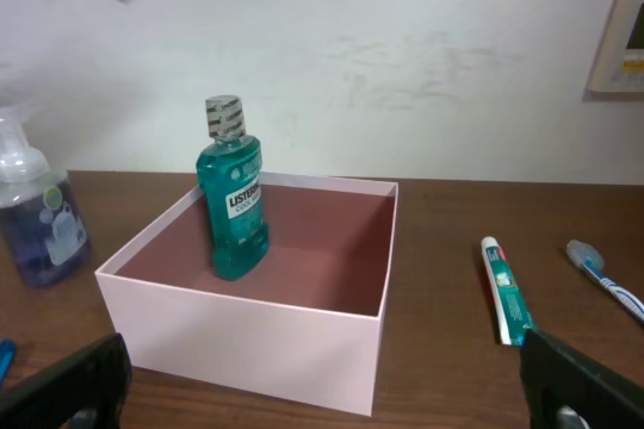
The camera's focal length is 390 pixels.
Question: Work out how far left or right the container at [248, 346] is from the claw.
A. 4 centimetres right
B. 4 centimetres left
Answer: B

Question: How far forward until the jaws are level with the foam soap bottle?
A. 39 centimetres
B. 17 centimetres
C. 12 centimetres
D. 26 centimetres
Answer: D

Question: How big is the sideways gap from the hand to the foam soap bottle, and which way?
A. 26 centimetres right
B. 26 centimetres left
Answer: B

Question: how far forward along the approach axis is the container relative to the finger tips
A. 12 centimetres
B. 18 centimetres
C. 27 centimetres
D. 40 centimetres
Answer: A

